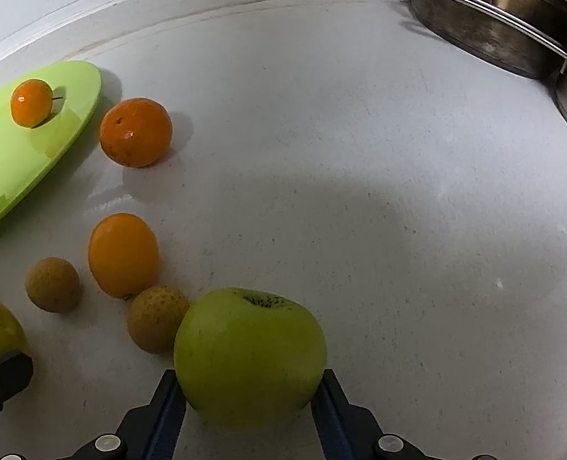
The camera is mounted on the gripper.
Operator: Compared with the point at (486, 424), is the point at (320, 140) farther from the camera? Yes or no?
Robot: Yes
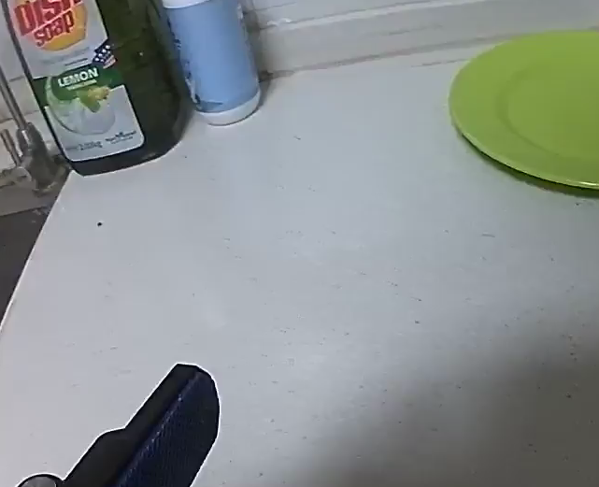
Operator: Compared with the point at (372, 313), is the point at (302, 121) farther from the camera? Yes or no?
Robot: Yes
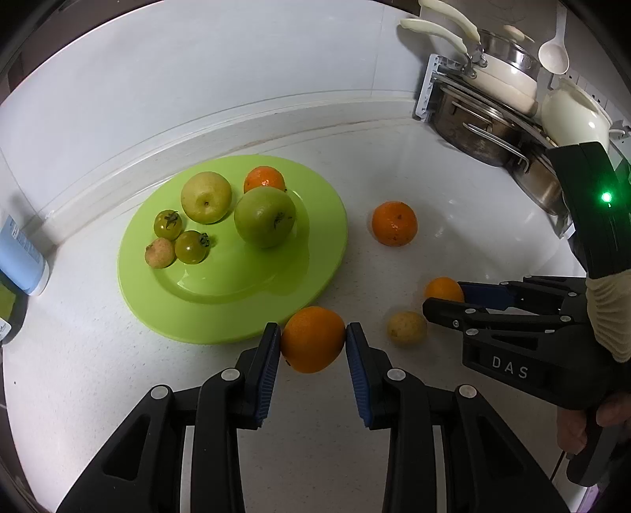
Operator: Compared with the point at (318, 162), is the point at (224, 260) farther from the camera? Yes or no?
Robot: No
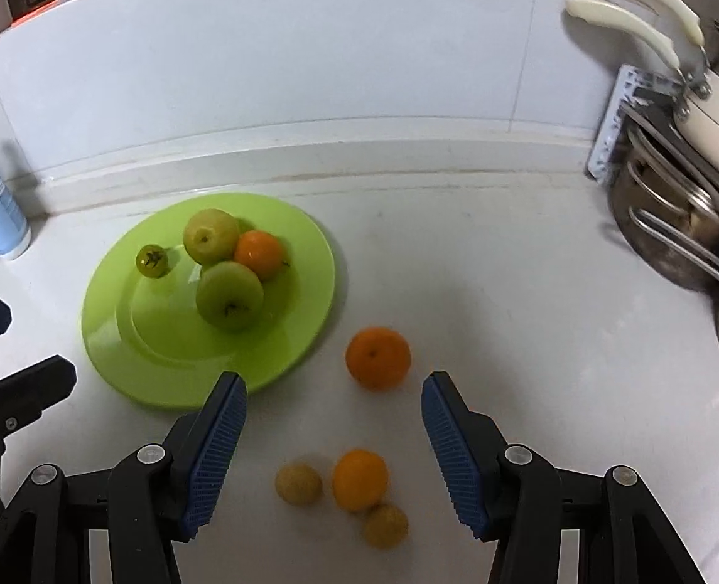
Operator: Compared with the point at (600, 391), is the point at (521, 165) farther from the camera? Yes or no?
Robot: Yes
